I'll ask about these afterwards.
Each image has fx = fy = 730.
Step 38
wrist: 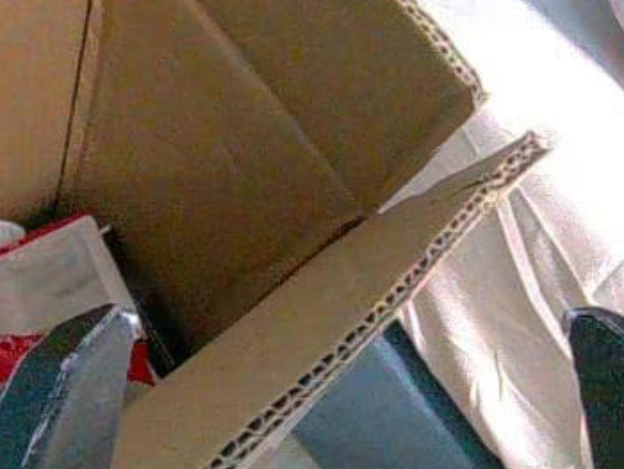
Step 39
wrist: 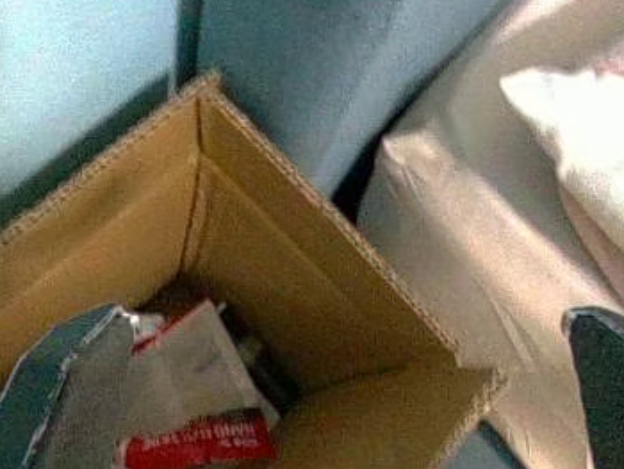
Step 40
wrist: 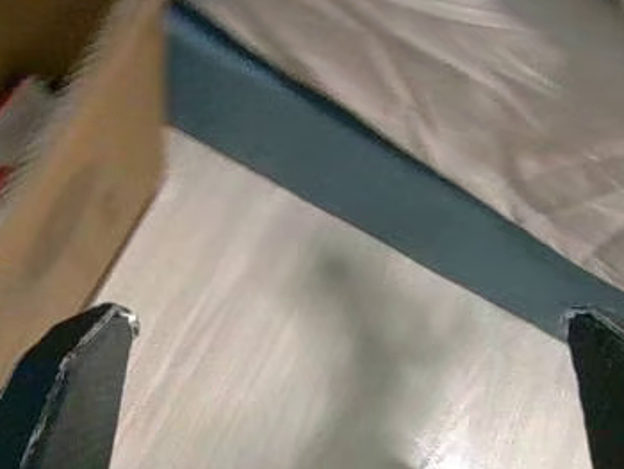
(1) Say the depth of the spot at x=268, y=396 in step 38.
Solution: 0.147 metres
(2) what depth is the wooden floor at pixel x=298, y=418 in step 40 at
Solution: 0.713 metres
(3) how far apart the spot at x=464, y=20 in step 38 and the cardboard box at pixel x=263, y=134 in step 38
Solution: 0.117 metres
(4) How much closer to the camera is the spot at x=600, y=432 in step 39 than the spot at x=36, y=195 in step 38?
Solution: 0.384 metres
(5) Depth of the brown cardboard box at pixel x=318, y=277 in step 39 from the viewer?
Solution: 0.443 metres
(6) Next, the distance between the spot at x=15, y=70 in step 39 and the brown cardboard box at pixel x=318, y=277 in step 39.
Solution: 0.206 metres
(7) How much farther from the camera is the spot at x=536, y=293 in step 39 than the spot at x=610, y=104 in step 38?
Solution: 0.128 metres
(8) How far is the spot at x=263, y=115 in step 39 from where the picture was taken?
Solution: 0.425 metres
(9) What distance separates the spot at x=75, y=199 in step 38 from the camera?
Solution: 0.515 metres
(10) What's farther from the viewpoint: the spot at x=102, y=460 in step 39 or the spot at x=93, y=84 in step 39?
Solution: The spot at x=93, y=84 in step 39
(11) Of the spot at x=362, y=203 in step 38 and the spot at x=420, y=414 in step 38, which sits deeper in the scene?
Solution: The spot at x=420, y=414 in step 38
